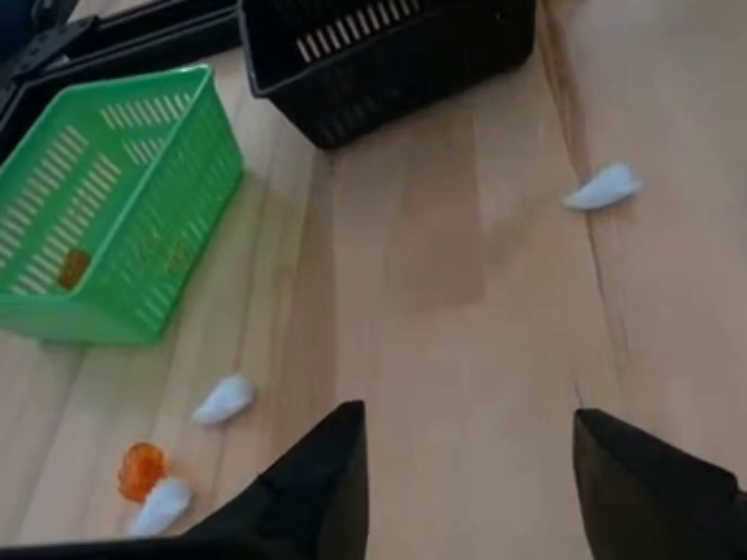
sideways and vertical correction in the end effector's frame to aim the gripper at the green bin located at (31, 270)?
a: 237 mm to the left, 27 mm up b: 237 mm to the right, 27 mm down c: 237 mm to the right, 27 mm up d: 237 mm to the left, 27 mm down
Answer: d
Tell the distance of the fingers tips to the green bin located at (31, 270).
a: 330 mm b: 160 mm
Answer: a
